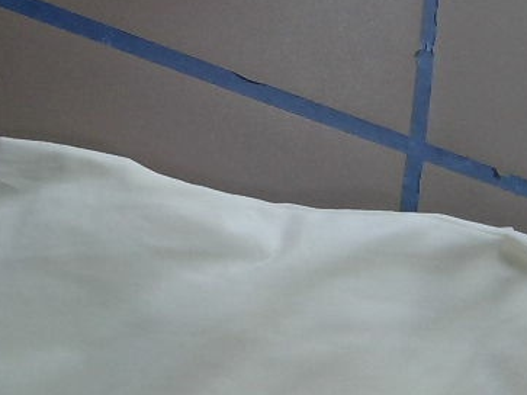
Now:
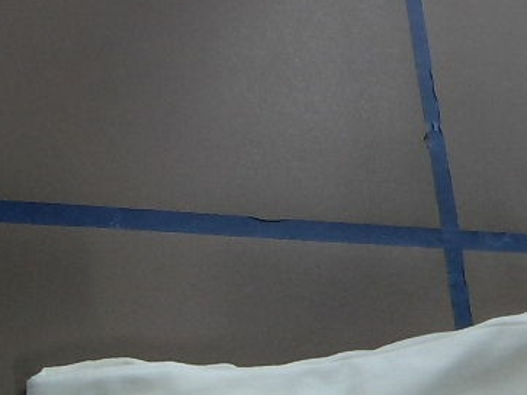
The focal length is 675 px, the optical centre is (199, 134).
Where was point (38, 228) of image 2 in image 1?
[35, 22]
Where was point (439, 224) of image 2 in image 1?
[407, 132]
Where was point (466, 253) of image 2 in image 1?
[426, 164]
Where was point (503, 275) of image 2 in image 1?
[455, 190]
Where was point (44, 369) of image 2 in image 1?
[9, 141]
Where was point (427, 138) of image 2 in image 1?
[418, 55]
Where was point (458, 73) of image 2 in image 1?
[462, 7]
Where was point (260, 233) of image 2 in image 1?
[239, 87]
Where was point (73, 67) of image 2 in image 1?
out of view
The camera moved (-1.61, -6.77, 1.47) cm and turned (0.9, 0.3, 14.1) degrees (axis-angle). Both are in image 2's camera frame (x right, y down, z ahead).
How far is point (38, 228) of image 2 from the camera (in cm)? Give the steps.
Match in image 1: (35, 22)
Lens distortion: small
With the camera's turn undone = (35, 22) rotated by (-0.9, -0.3, -14.1) degrees = (11, 76)
Disparity in y = 76 - 228 = -152 px
Pixels from centre = 76 - 134 = -58 px
Depth = (focal length * move down - pixels from centre * move ahead) / disparity = (675 * (-6.77) - (-58) * 1.47) / (-152) = (-4569.75 - (-85.26)) / (-152) = -4484.49 / (-152) = 29.5 cm
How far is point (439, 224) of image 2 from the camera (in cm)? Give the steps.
Match in image 1: (407, 132)
Lens distortion: small
With the camera's turn undone = (407, 132) rotated by (-0.9, -0.3, -14.1) degrees = (398, 92)
Disparity in y = 92 - 224 = -132 px
Pixels from centre = 92 - 134 = -42 px
Depth = (focal length * move down - pixels from centre * move ahead) / disparity = (675 * (-6.77) - (-42) * 1.47) / (-132) = (-4569.75 - (-61.74)) / (-132) = -4508.01 / (-132) = 34.2 cm
